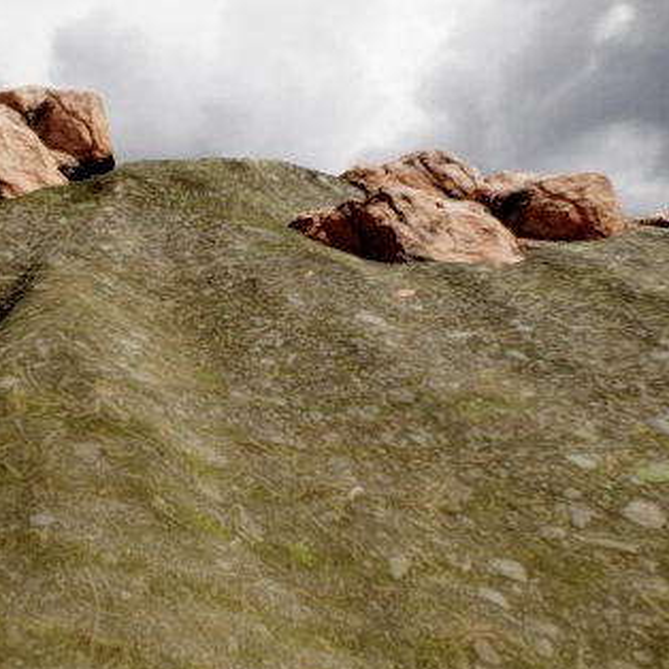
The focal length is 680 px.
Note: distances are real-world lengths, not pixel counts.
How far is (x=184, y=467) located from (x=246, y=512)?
109 inches

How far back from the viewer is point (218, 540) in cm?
2133

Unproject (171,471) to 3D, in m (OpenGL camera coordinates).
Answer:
(-5.76, -4.74, -23.24)

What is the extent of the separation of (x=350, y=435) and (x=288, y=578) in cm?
924

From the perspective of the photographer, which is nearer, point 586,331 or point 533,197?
point 586,331

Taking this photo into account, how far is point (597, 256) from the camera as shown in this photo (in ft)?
164

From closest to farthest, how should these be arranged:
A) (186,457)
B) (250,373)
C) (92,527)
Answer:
(92,527) → (186,457) → (250,373)

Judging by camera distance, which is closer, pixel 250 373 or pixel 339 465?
pixel 339 465

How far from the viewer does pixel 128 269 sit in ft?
150

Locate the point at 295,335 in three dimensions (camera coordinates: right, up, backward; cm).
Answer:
(-239, -1, -3748)

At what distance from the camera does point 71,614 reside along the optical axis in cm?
1625

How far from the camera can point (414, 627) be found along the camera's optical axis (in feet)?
66.4

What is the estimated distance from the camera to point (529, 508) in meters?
25.8

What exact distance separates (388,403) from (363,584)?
1125 centimetres

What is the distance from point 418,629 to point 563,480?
31.7 ft

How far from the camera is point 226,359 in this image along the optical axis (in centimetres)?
3490

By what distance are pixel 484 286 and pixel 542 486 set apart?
21.4 metres

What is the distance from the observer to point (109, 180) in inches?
2432

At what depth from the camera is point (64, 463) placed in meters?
21.8

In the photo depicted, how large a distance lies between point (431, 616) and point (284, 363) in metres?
16.6

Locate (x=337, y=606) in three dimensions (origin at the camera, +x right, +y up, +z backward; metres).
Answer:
(-0.07, -7.91, -20.57)

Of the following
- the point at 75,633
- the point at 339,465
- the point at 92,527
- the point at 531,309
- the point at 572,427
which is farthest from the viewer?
the point at 531,309

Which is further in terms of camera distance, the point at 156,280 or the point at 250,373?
the point at 156,280
